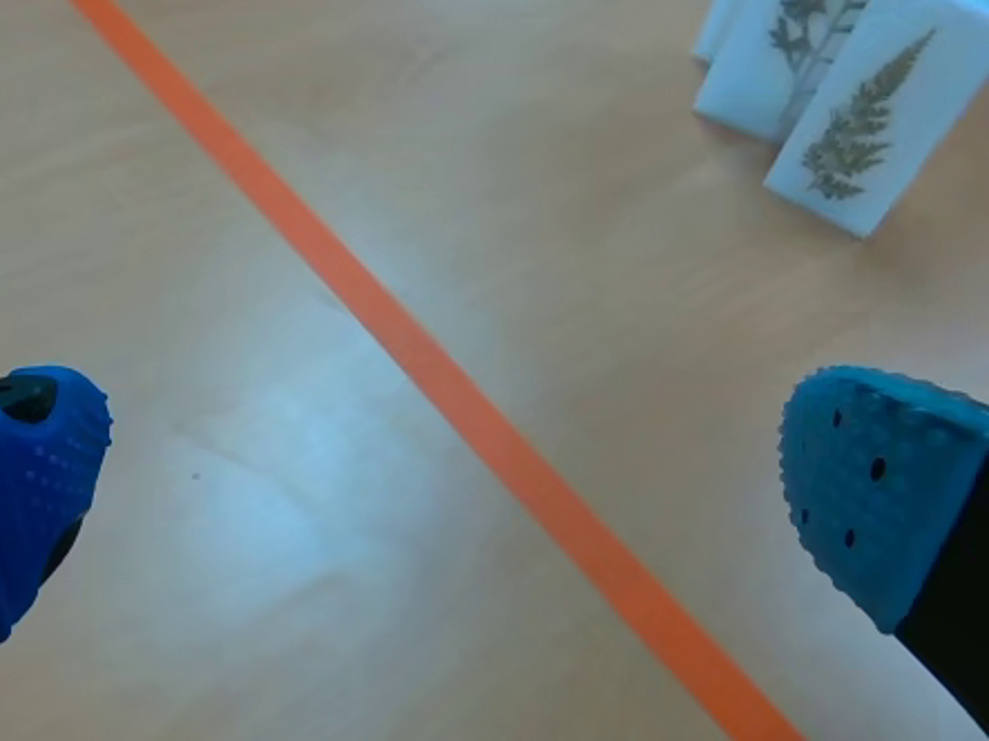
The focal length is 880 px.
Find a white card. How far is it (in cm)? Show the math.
Position in the image: (932, 36)
Edges: (836, 66), (946, 130)
Size in the image = sqrt((946 - 836)^2 + (130 - 66)^2) = 127 px
Real size ≈ 5.2 cm
Depth = focal length * real size / size in the image = 880 * 5.2 / 127 = 36.0 cm
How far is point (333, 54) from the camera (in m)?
0.445
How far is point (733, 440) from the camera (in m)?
0.329
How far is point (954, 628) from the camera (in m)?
0.085
